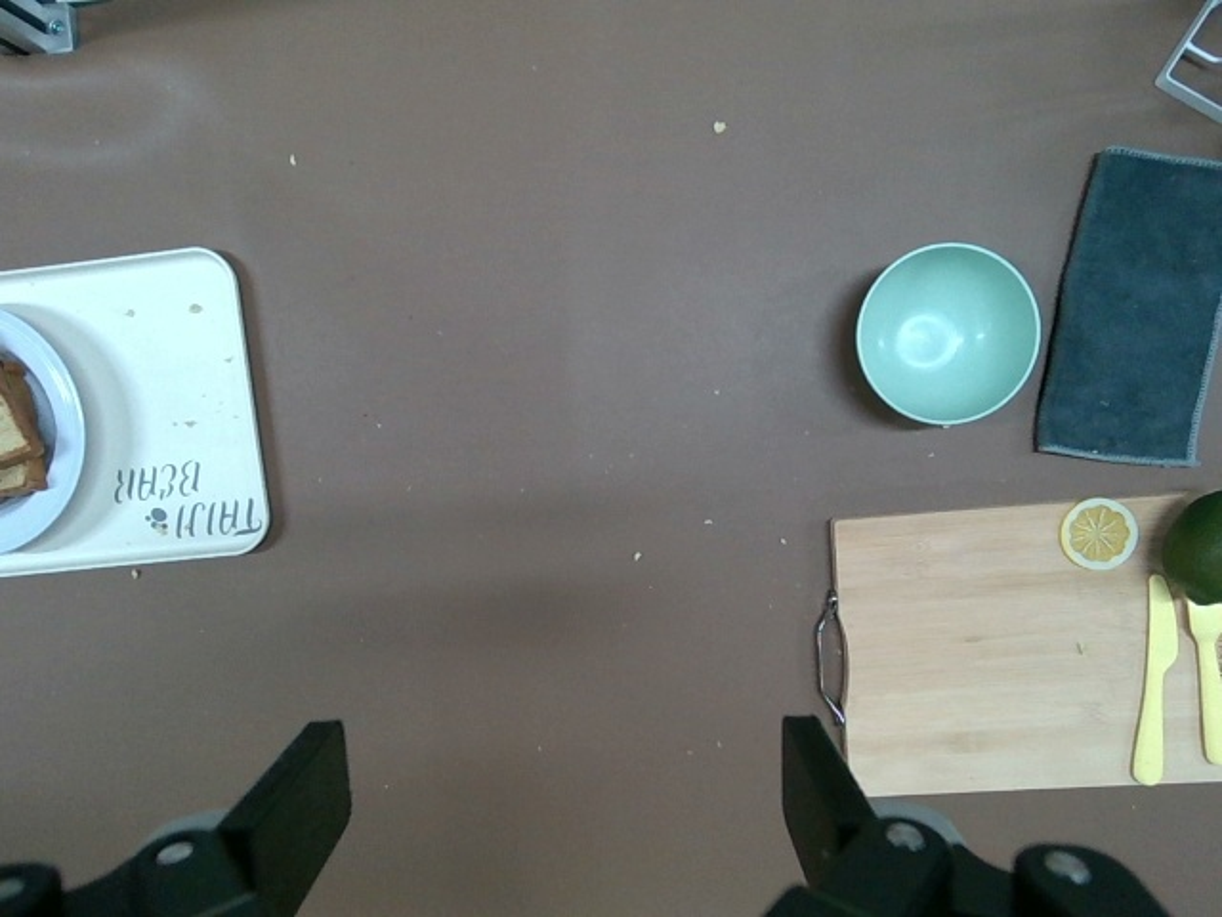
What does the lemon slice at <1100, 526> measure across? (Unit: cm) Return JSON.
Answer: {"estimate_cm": 5.9}
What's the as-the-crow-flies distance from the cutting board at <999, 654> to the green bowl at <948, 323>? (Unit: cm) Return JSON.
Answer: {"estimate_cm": 27.2}
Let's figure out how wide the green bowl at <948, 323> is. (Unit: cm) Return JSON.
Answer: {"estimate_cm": 13.1}
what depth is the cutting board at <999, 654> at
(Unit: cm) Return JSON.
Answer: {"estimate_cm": 60.1}
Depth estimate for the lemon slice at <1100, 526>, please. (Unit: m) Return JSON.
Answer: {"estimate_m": 0.585}
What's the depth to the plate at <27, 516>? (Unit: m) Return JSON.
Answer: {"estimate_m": 0.651}
